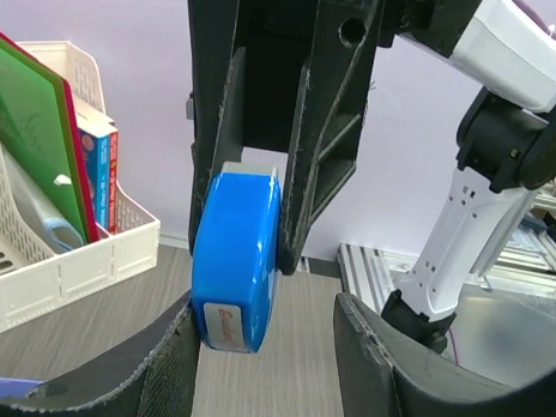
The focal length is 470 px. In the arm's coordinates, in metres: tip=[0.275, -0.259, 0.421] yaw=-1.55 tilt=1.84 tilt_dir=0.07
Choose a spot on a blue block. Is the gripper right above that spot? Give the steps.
Blue block: at (235, 247)
Spot straight below the gripper: (272, 298)
Offset right in the picture ≈ -0.015 m
Offset up in the picture ≈ -0.009 m (measured in the arm's xy plane; from this camera angle, the point appears above the landing spot)
Picture right, in the arm's axes = (cos(yaw), sin(yaw)) = (cos(-1.55), sin(-1.55)) = (0.021, -1.000)
Picture up, in the arm's axes = (-sin(yaw), cos(yaw)) = (1.000, 0.021)
Move = offset right × picture right + offset up × picture up = -0.015 × (0.021, -1.000) + (-0.009) × (1.000, 0.021) = (-0.009, 0.015) m
New position = tip + move = (0.275, -0.259) + (-0.009, 0.015) = (0.266, -0.244) m
Distance to move = √((-0.009)² + 0.015²) = 0.017 m
Lined up (within 0.02 m)? 0.017 < 0.02, so yes
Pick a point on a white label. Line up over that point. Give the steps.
White label: at (222, 316)
Spot straight below the gripper: (272, 298)
Offset right in the picture ≈ -0.015 m
Offset up in the picture ≈ -0.017 m
Picture right, in the arm's axes = (cos(yaw), sin(yaw)) = (cos(-1.55), sin(-1.55)) = (0.021, -1.000)
Picture up, in the arm's axes = (-sin(yaw), cos(yaw)) = (1.000, 0.021)
Move = offset right × picture right + offset up × picture up = -0.015 × (0.021, -1.000) + (-0.017) × (1.000, 0.021) = (-0.017, 0.015) m
New position = tip + move = (0.275, -0.259) + (-0.017, 0.015) = (0.258, -0.244) m
Distance to move = √((-0.017)² + 0.015²) = 0.023 m
Lined up to begin with (within 0.02 m)? 0.023 ≥ 0.02, so no
